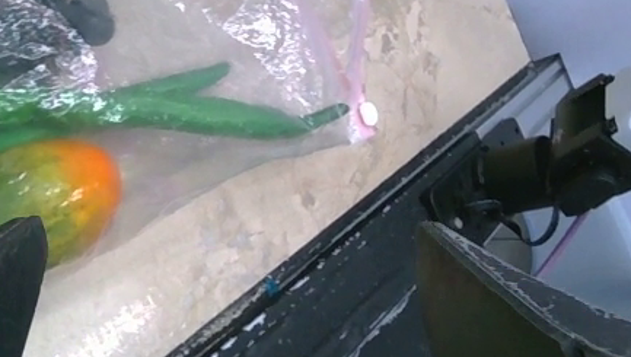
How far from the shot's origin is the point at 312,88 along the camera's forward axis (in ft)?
1.201

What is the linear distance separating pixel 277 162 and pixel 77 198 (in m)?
0.189

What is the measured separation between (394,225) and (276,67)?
20.0cm

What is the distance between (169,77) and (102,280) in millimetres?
109

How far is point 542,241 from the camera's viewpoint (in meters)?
0.654

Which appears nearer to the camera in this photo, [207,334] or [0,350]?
[0,350]

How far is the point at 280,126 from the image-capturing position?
360 mm

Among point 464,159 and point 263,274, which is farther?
point 464,159

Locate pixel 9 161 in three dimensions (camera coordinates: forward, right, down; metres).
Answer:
(0.233, -0.119, -0.007)

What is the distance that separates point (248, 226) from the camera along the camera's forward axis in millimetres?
396

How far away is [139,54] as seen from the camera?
0.954ft

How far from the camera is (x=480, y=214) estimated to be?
570mm

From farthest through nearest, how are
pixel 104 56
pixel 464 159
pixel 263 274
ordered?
1. pixel 464 159
2. pixel 263 274
3. pixel 104 56

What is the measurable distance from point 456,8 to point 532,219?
0.229m

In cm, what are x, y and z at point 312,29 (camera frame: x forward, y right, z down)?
(35.5, -0.2, -8.5)

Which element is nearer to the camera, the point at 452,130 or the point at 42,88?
the point at 42,88

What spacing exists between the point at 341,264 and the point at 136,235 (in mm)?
161

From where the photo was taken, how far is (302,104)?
36.6 centimetres

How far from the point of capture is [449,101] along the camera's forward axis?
0.607m

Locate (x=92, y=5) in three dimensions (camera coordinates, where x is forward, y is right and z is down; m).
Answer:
(0.259, -0.097, -0.075)

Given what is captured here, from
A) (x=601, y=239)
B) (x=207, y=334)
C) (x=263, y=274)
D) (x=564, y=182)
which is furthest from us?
(x=601, y=239)

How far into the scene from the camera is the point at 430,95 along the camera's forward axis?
585 millimetres

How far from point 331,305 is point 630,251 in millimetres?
550
